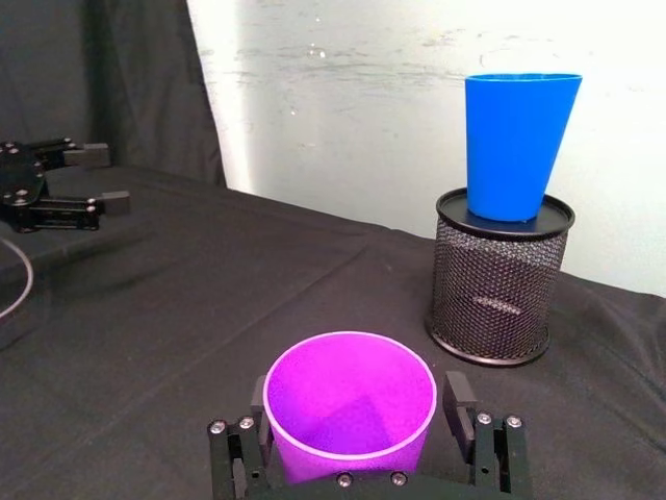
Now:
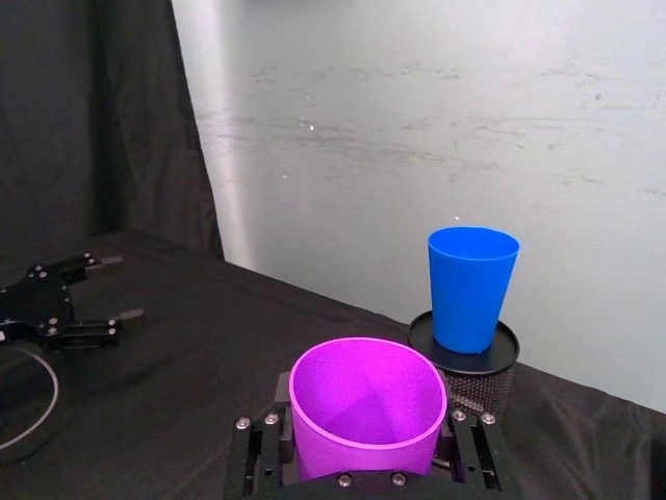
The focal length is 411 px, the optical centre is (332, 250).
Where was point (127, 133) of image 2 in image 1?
[125, 61]
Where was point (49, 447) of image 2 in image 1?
[24, 342]
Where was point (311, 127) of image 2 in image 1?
[322, 54]
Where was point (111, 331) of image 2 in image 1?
[90, 209]
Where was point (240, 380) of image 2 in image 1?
[242, 285]
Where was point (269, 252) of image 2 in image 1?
[276, 199]
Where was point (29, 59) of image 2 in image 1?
out of view
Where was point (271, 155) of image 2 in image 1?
[278, 90]
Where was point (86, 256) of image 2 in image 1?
[67, 140]
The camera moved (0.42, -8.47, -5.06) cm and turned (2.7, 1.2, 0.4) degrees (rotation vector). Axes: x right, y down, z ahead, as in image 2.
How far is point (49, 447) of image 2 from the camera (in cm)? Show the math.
Same point in image 1: (24, 342)
Lens distortion: small
With the camera's turn undone = (24, 342) rotated by (-2.7, -1.2, -0.4) degrees = (7, 367)
Shift in y = 367 − 447 = -80 px
Pixels from centre = 367 − 250 = 117 px
Depth = (focal length × move down − pixels from centre × move ahead) / shift = (411 × (-8.47) − 117 × (-5.06)) / (-80) = (-3481.17 − (-592.02)) / (-80) = -2889.15 / (-80) = 36.1 cm
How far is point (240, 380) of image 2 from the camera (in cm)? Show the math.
Same point in image 1: (242, 285)
Lens distortion: small
With the camera's turn undone = (242, 285) rotated by (-2.7, -1.2, -0.4) degrees = (233, 305)
Shift in y = 305 − 380 = -75 px
Pixels from centre = 305 − 250 = 55 px
Depth = (focal length × move down − pixels from centre × move ahead) / shift = (411 × (-8.47) − 55 × (-5.06)) / (-75) = (-3481.17 − (-278.3)) / (-75) = -3202.87 / (-75) = 42.7 cm
